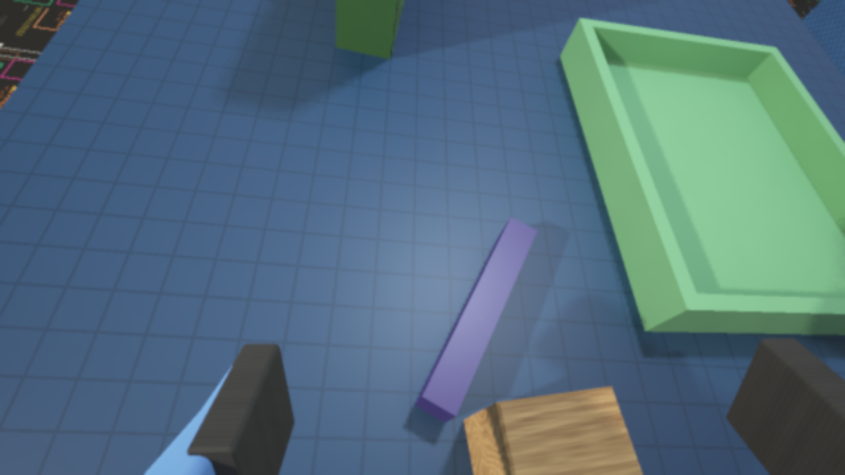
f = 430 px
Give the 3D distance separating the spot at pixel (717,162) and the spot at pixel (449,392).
about 23cm

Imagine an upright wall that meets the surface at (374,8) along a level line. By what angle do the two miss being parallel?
about 0 degrees

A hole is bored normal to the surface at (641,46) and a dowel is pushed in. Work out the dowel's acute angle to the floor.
about 0 degrees

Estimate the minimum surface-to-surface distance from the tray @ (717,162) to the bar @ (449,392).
about 5cm

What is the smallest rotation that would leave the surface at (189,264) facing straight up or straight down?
about 0 degrees

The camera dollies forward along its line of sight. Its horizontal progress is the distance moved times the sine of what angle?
about 32 degrees

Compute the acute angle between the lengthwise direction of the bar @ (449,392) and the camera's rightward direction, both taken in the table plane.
about 63 degrees

